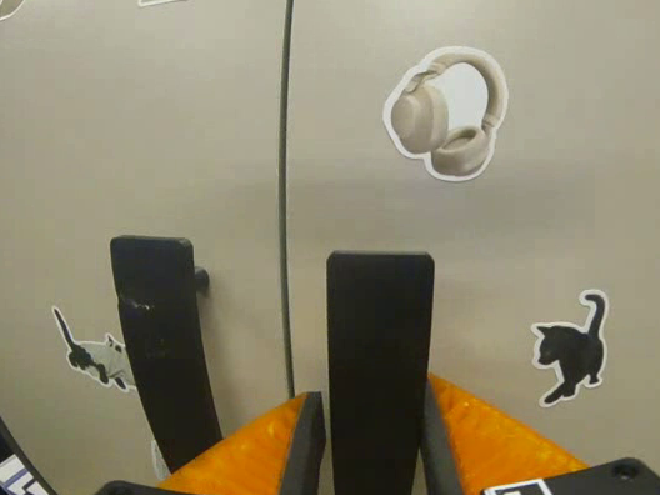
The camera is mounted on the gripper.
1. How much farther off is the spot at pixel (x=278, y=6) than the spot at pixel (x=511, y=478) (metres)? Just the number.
0.060
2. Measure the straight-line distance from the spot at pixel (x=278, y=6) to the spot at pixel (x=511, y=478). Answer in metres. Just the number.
0.197
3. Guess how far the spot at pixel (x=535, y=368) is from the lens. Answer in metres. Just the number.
0.149
